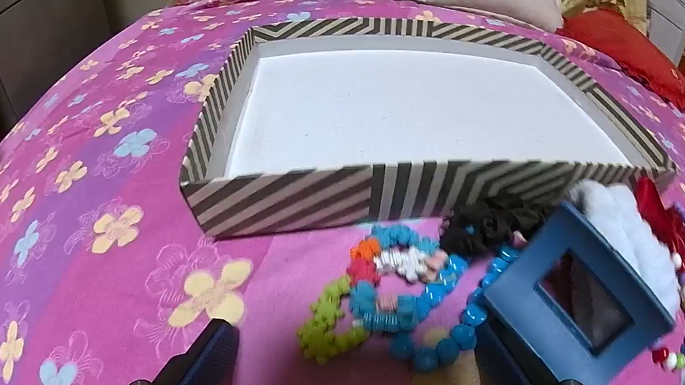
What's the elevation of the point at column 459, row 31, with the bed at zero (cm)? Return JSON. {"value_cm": 2.8}
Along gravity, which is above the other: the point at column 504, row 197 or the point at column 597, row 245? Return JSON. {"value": "point at column 597, row 245"}
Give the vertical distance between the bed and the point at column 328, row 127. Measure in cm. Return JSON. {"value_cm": 0.0}
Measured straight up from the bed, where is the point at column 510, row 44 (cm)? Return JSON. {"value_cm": 2.3}
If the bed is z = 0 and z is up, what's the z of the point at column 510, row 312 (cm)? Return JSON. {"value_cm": 2.0}
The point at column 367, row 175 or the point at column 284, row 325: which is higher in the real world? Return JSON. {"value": "point at column 367, row 175"}
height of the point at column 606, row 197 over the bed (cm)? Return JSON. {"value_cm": 3.5}
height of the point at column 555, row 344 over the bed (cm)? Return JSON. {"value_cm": 2.1}
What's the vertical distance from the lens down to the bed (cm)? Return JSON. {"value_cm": 11.6}
